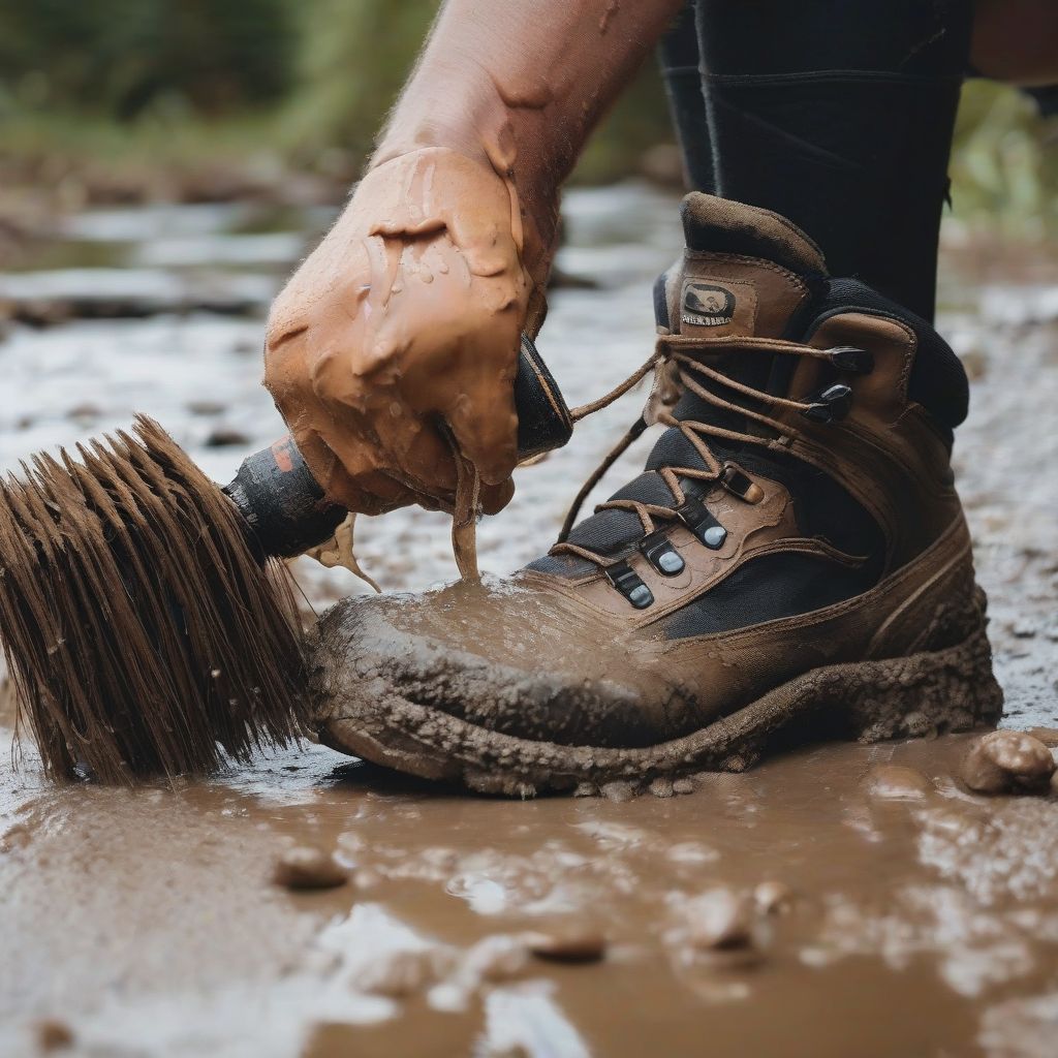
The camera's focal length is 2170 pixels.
Input: How far from the camera would you say the boot tongue near <711, 305> is (centimeters)? Round it. Say it as you would aloud.
Output: one hundred centimetres
Input: Please estimate how far the rock in water near <567, 942> lies from the boot tongue near <711, 305>. [centimeters] Round it. Say it as you would aloud.
Output: thirty-six centimetres
Input: Depth of the rock in water near <567, 942> from the viewer (centimeters)? Round it. Say it as you would aloud.
Output: seventy-six centimetres
Input: Tell me how far into the scene the muddy hiking boot near <709, 559> sits, measured from the camera. [centimeters] Round it. Say it as you would aloud.
Output: ninety-nine centimetres
